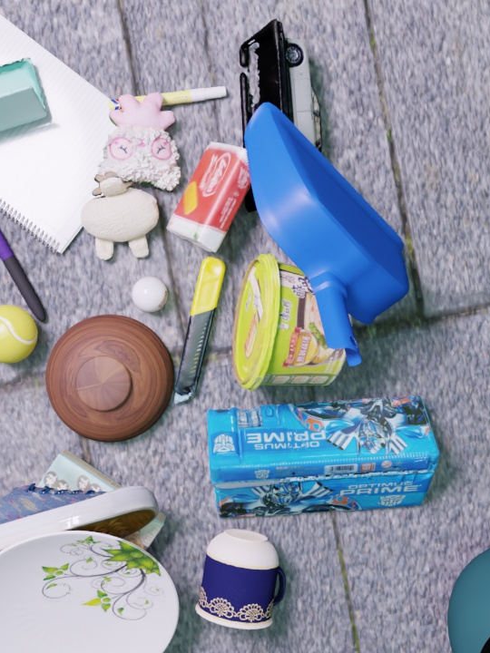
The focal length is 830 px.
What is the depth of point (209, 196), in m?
0.90
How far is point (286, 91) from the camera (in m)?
0.88
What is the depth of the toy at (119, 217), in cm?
92.6
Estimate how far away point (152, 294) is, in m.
0.92
